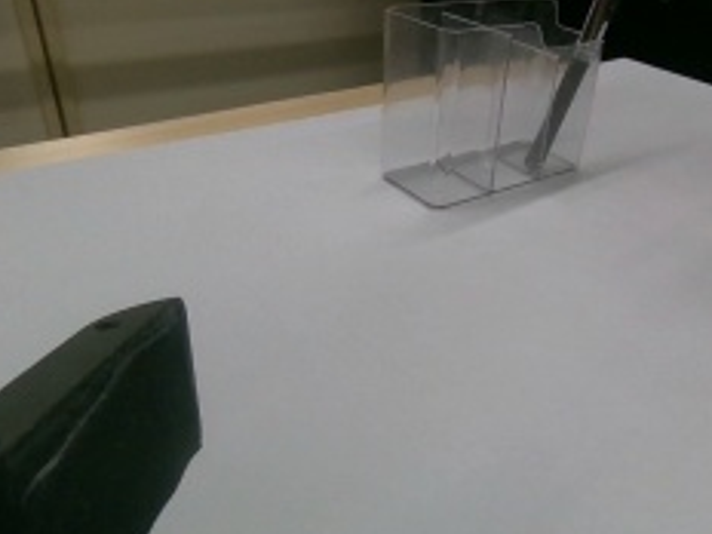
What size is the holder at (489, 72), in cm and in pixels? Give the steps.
Actual size: about 12.1 cm
Edges: (491, 1), (491, 191)
Size in pixels = 191 - 1 = 190 px
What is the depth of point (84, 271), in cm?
30.3
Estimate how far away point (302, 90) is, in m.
1.751
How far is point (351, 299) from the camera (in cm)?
30.0
